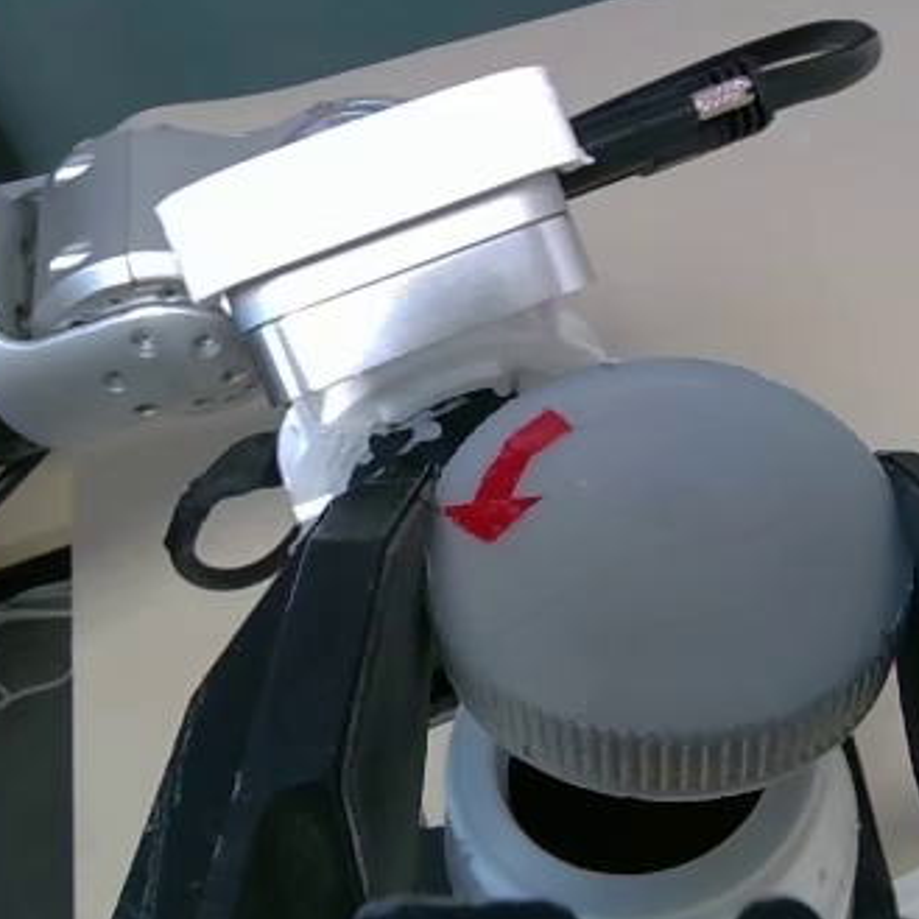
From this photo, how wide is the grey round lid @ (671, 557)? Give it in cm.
I'd estimate 4.9 centimeters.
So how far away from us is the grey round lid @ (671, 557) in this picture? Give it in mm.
It's about 113 millimeters away.
